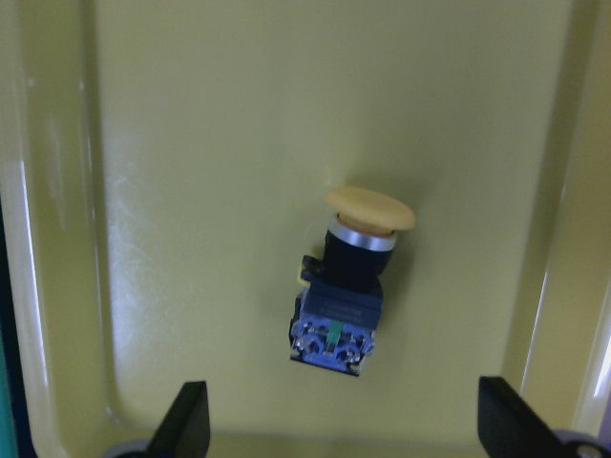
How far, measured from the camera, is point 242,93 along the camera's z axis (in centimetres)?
19.6

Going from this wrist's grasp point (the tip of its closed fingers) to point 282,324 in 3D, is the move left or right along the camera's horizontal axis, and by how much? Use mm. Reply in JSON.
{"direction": "left", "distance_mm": 25}

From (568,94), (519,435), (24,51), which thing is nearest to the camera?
(519,435)

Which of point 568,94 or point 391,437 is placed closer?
point 568,94

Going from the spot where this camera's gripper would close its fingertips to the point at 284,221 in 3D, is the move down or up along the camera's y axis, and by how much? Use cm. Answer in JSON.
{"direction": "up", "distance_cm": 6.1}

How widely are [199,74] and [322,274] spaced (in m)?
0.102

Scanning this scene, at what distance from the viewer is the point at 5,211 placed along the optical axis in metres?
0.181

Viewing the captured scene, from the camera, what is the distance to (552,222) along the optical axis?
0.666 ft

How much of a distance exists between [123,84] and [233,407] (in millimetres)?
170

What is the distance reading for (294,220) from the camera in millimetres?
210

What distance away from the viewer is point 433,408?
0.769 feet

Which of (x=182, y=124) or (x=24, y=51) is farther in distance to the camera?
(x=182, y=124)

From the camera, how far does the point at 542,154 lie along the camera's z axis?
19.9 centimetres

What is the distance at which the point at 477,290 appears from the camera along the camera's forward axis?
0.711 feet

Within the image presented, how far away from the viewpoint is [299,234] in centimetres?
21.2

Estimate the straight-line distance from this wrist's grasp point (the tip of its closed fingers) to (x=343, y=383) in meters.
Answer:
0.076

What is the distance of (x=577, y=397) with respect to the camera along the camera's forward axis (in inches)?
7.88

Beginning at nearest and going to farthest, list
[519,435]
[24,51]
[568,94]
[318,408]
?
[519,435], [24,51], [568,94], [318,408]

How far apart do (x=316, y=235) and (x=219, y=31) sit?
0.099 meters

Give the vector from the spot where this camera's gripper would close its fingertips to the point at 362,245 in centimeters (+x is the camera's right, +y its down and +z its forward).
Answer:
(1.0, -5.1, 2.0)

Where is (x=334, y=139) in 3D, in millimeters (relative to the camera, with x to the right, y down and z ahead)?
(12, -40, 200)

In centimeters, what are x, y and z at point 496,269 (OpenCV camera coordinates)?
(9.1, 2.0, 21.4)

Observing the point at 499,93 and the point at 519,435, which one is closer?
the point at 519,435

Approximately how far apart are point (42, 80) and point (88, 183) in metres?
0.047

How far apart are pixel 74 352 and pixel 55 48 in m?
0.137

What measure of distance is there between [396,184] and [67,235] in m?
0.150

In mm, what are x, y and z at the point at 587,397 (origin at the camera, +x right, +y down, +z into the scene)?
(127, 76, 200)
